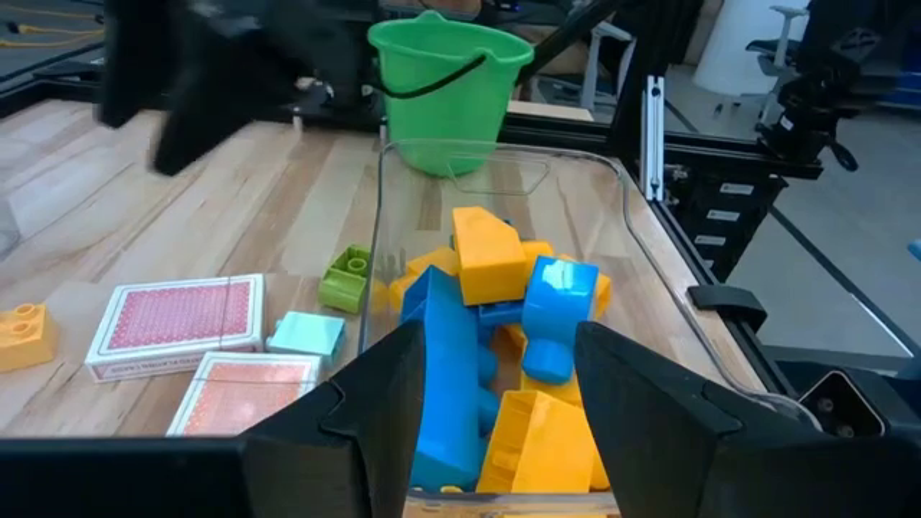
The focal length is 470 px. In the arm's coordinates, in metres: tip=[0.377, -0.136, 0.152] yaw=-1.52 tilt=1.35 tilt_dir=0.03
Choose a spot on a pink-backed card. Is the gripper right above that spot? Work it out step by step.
Pink-backed card: pixel (170, 321)
Where the gripper would land: below the picture
Offset right in the picture ≈ -0.178 m
Offset up in the picture ≈ 0.138 m
Picture right, in the arm's axes = (cos(yaw), sin(yaw)) = (cos(-1.52), sin(-1.52)) = (0.051, -0.999)
Picture up, in the arm's axes = (-sin(yaw), cos(yaw)) = (0.999, 0.051)
Move = offset right * picture right + offset up * picture up = -0.178 * (0.051, -0.999) + 0.138 * (0.999, 0.051) = (0.129, 0.185) m
New position = tip + move = (0.377, -0.136) + (0.129, 0.185) = (0.506, 0.049) m
Distance to move = sqrt(0.129^2 + 0.185^2) = 0.226 m
Lined up (within 0.02 m)? 0.226 >= 0.02, so no
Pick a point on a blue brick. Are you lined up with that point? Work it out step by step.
Blue brick: pixel (561, 287)
Where the gripper would land: below the picture
Offset right in the picture ≈ 0.046 m
Offset up in the picture ≈ 0.109 m
Picture right, in the arm's axes = (cos(yaw), sin(yaw)) = (cos(-1.52), sin(-1.52)) = (0.051, -0.999)
Picture up, in the arm's axes = (-sin(yaw), cos(yaw)) = (0.999, 0.051)
Move = offset right * picture right + offset up * picture up = 0.046 * (0.051, -0.999) + 0.109 * (0.999, 0.051) = (0.111, -0.040) m
New position = tip + move = (0.377, -0.136) + (0.111, -0.040) = (0.488, -0.176) m
Distance to move = sqrt(0.111^2 + (-0.040)^2) = 0.118 m
Lined up (within 0.02 m)? 0.118 >= 0.02, so no
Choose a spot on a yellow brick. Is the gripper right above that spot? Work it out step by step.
Yellow brick: pixel (26, 324)
Where the gripper would land: below the picture
Offset right in the picture ≈ -0.250 m
Offset up in the picture ≈ 0.121 m
Picture right, in the arm's axes = (cos(yaw), sin(yaw)) = (cos(-1.52), sin(-1.52)) = (0.051, -0.999)
Picture up, in the arm's axes = (-sin(yaw), cos(yaw)) = (0.999, 0.051)
Move = offset right * picture right + offset up * picture up = -0.250 * (0.051, -0.999) + 0.121 * (0.999, 0.051) = (0.108, 0.256) m
New position = tip + move = (0.377, -0.136) + (0.108, 0.256) = (0.485, 0.120) m
Distance to move = sqrt(0.108^2 + 0.256^2) = 0.278 m
Lined up (within 0.02 m)? 0.278 >= 0.02, so no
